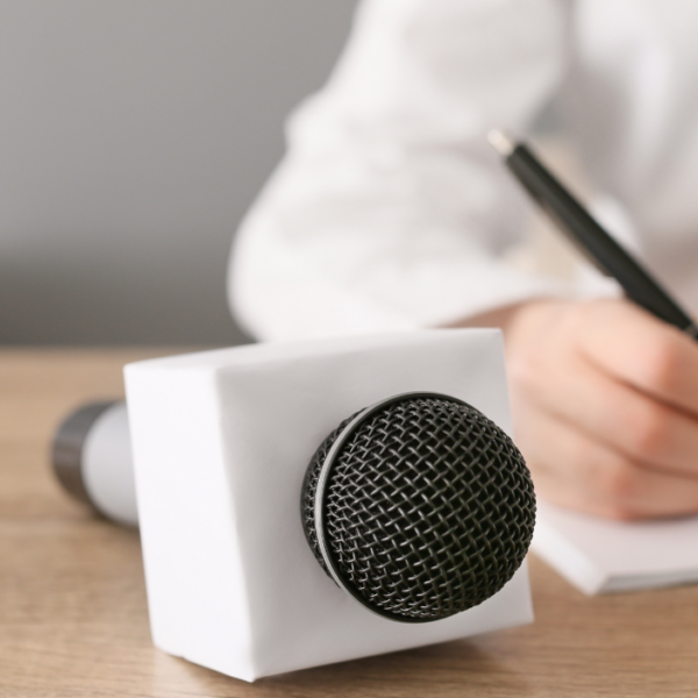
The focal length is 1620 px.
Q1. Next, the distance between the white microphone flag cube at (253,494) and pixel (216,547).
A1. 0.015 metres

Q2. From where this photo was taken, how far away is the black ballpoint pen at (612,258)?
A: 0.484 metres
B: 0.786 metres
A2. A

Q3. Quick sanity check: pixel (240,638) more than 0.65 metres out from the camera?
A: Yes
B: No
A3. B

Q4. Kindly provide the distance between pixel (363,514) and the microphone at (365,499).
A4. 0.003 metres

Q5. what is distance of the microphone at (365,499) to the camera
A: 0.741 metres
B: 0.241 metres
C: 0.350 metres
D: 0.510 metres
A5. C

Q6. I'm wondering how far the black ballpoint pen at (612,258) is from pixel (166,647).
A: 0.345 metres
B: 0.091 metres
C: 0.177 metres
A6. C

